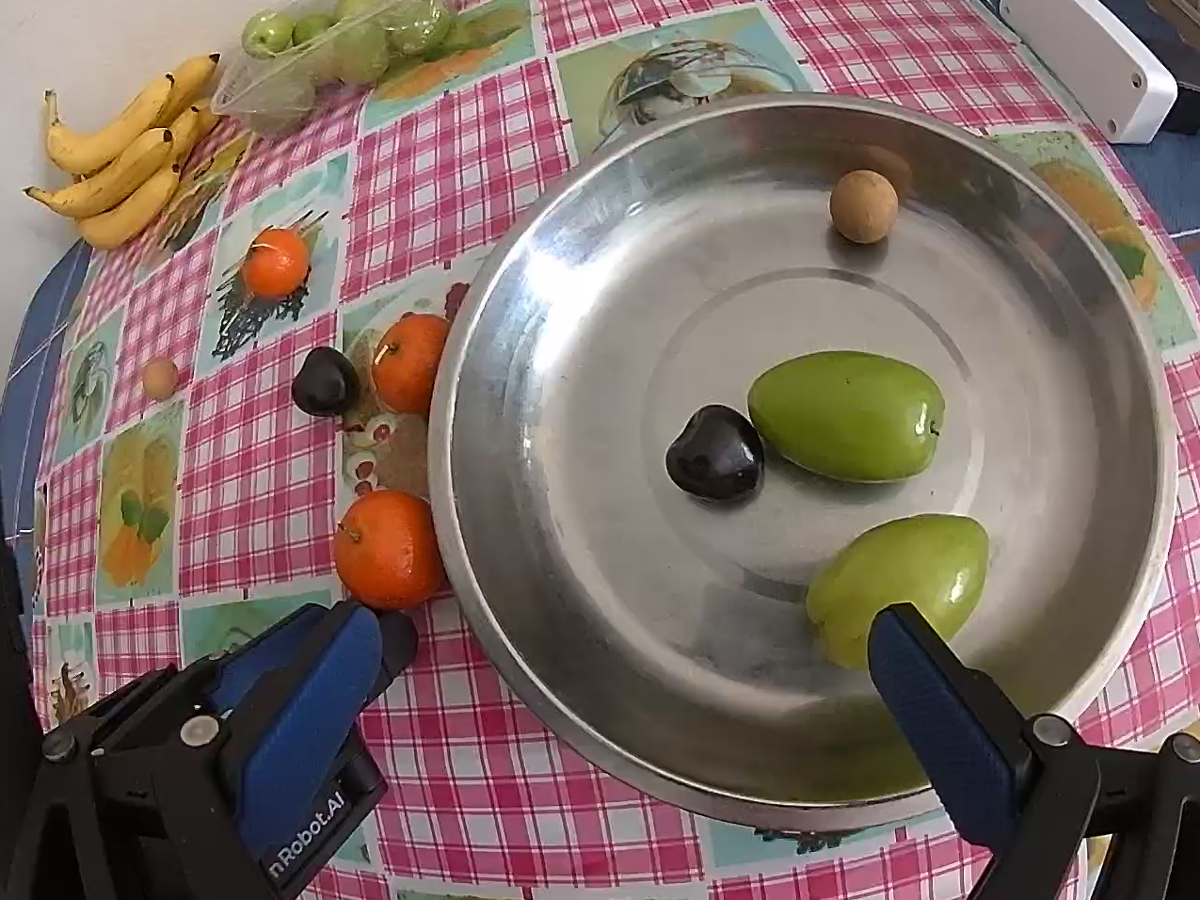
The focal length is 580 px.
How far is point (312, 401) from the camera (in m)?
0.210
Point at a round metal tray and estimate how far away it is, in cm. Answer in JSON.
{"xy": [641, 612], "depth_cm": 17.3}
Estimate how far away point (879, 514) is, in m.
0.163
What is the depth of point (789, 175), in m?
0.195
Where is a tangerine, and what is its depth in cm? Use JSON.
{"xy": [385, 536], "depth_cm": 16.7}
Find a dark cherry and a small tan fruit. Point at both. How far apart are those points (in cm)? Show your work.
Dark cherry: pixel (714, 459), depth ≈ 16.1 cm
Small tan fruit: pixel (866, 204), depth ≈ 17.2 cm
Difference across the image ≈ 10.3 cm
Depth difference = 17.2 - 16.1 = 1.1 cm
Straight-line distance = √(difference across the image² + depth difference²) = √(10.3² + 1.1²) = 10.4 cm
